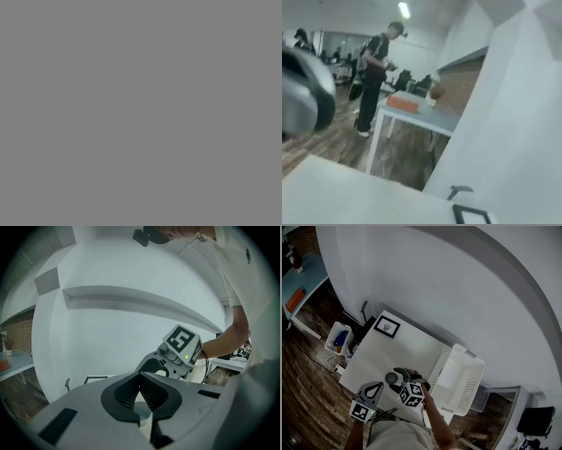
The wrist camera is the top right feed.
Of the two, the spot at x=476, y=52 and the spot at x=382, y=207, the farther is the spot at x=476, y=52.
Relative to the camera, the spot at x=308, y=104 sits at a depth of 6 centimeters.
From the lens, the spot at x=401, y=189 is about 38 centimeters away.
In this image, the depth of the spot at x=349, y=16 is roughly 483 centimeters.
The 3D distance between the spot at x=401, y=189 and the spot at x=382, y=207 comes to 9 centimeters.
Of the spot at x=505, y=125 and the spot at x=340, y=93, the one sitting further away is the spot at x=340, y=93.
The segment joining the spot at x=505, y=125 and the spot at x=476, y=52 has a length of 118 centimeters.
